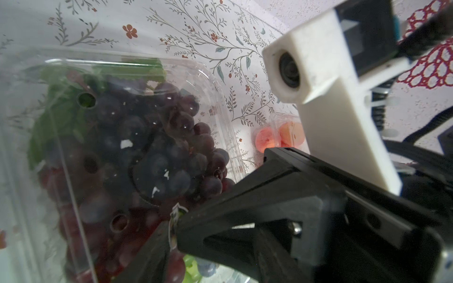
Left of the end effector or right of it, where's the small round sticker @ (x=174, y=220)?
left
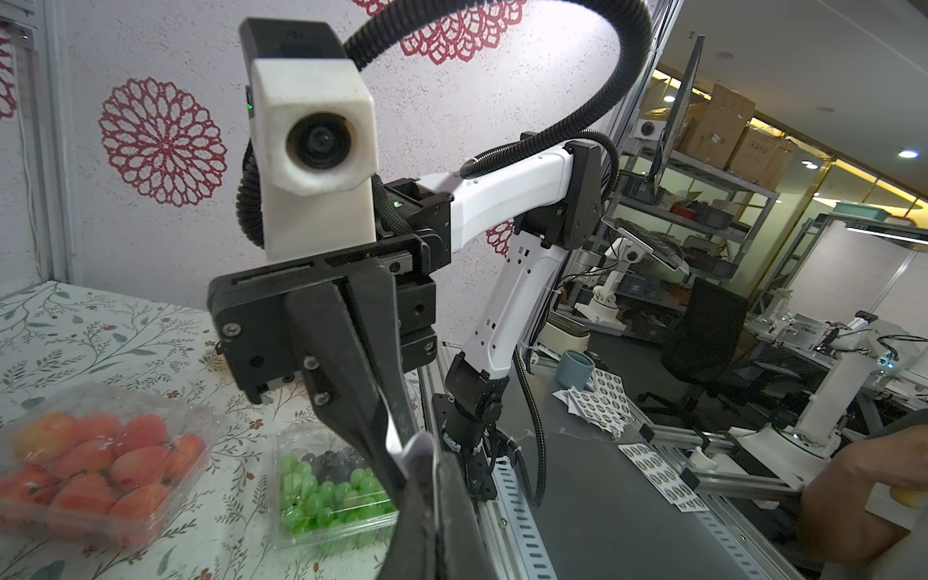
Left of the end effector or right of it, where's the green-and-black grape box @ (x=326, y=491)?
left
